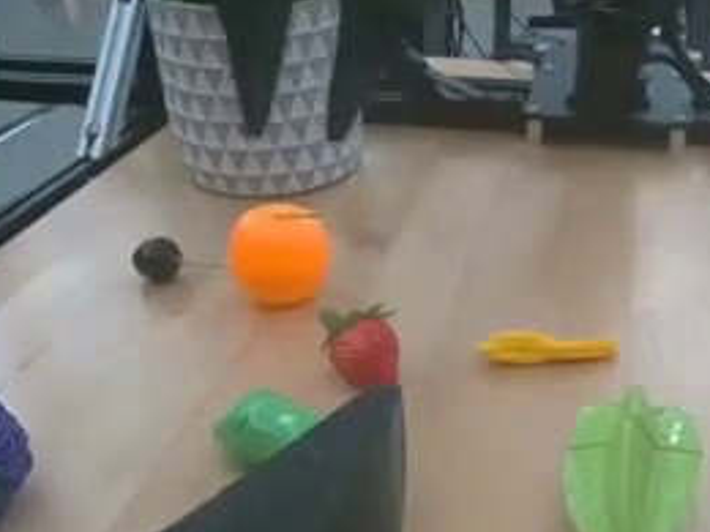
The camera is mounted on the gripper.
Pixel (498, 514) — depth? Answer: About 13.2 inches.
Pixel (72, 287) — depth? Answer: About 20.3 inches.
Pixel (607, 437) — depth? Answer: About 12.5 inches.
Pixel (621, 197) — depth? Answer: About 22.6 inches.
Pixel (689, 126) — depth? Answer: About 24.9 inches.
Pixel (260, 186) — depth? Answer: About 23.5 inches.
